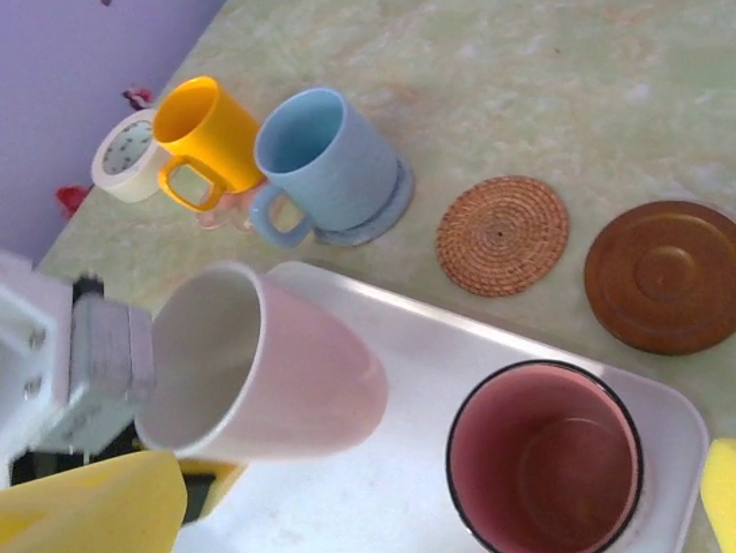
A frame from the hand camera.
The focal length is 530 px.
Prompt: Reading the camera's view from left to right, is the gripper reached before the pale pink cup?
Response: No.

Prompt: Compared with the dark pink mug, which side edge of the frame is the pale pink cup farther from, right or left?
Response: Right.

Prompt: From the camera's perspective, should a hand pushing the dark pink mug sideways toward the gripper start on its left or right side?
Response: Right.

